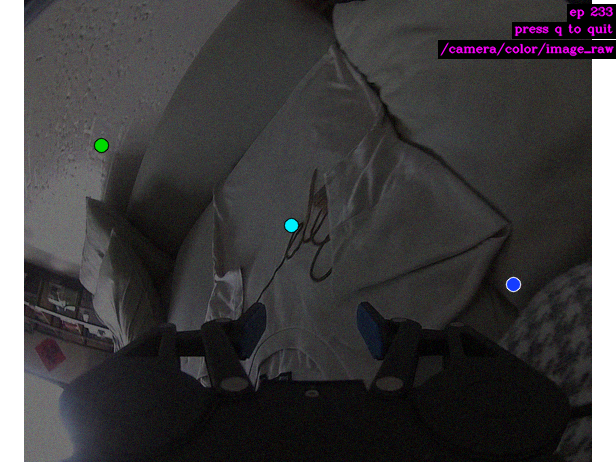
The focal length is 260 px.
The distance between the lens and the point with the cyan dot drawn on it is 325 mm.
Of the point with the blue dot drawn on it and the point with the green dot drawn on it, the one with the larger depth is the point with the green dot drawn on it.
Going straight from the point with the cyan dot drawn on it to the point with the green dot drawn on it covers 803 mm.
